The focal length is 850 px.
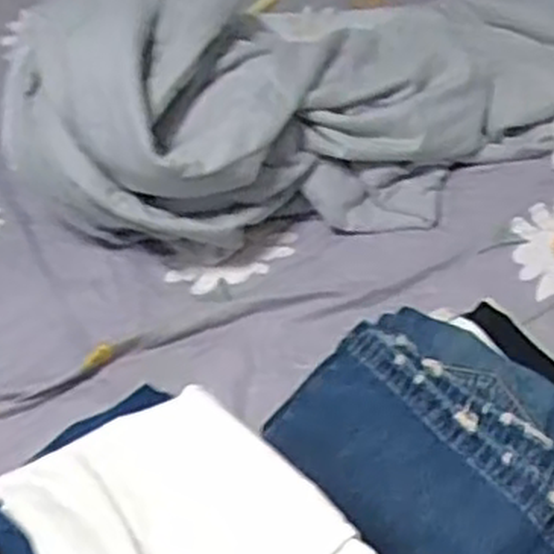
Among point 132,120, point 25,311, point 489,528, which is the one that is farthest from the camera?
point 25,311

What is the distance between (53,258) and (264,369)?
349 mm

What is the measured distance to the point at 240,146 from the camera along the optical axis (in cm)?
98.6

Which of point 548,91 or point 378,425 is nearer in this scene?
point 378,425

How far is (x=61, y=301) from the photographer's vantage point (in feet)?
3.64

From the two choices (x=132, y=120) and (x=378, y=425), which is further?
(x=132, y=120)

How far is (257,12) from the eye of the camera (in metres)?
1.38

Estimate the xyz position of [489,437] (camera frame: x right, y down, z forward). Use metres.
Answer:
(0.193, 0.146, 0.751)

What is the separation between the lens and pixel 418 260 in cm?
108.1

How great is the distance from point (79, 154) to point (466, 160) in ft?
1.62

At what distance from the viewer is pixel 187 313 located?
106.7cm

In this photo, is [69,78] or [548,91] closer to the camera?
[69,78]

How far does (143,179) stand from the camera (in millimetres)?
1018

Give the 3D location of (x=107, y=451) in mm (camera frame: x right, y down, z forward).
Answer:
(-157, 162, 788)

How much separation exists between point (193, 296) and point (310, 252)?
0.16 meters

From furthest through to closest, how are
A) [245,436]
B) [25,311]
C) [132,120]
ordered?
[25,311] → [132,120] → [245,436]

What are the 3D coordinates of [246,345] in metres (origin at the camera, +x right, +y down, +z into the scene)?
(-0.037, 0.084, 1.037)

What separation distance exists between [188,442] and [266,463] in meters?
0.07

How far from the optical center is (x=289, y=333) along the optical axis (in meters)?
1.04

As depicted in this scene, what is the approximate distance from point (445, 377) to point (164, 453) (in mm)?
275

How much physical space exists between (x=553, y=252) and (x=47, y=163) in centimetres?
63.9

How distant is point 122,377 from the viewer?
3.324ft

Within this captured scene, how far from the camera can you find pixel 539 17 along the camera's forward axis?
1.25 m
